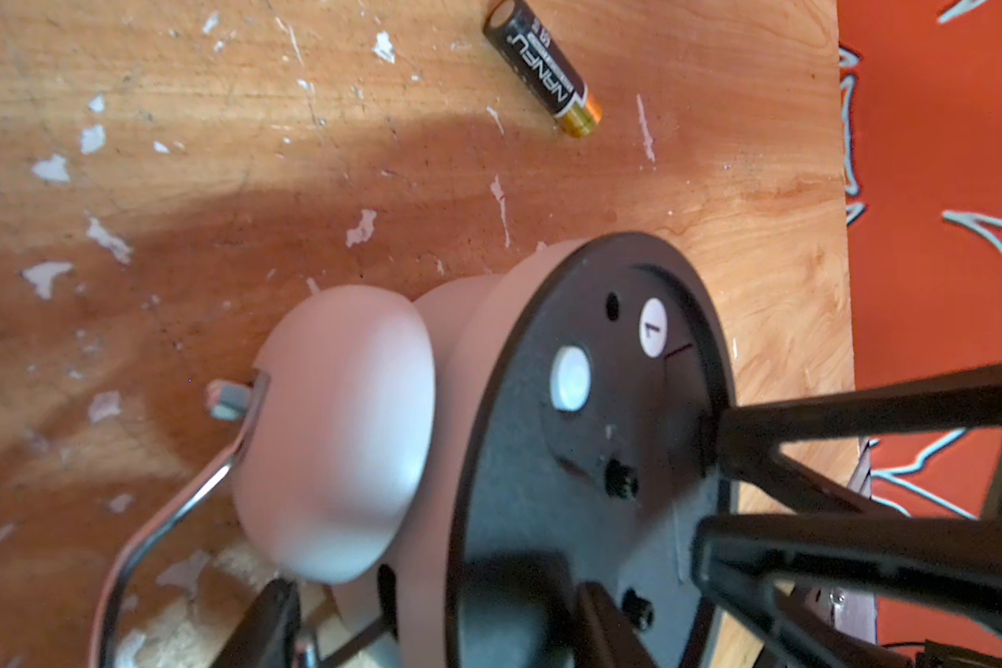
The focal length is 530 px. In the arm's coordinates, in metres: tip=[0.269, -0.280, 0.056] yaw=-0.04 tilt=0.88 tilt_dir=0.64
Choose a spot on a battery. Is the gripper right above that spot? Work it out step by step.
Battery: pixel (516, 31)
Where the gripper would land: (450, 610)
Offset right in the picture ~ 0.051 m
Offset up in the picture ~ 0.128 m
Picture right, in the arm's axes = (cos(yaw), sin(yaw)) = (cos(-0.04), sin(-0.04)) = (0.999, -0.040)
Picture up, in the arm's axes = (-sin(yaw), cos(yaw)) = (0.040, 0.999)
Move = offset right * picture right + offset up * picture up = 0.051 * (0.999, -0.040) + 0.128 * (0.040, 0.999) = (0.056, 0.126) m
New position = tip + move = (0.269, -0.280) + (0.056, 0.126) = (0.325, -0.154) m
Distance to move = sqrt(0.056**2 + 0.126**2) = 0.138 m
Lined up (within 0.02 m)? 0.138 >= 0.02, so no
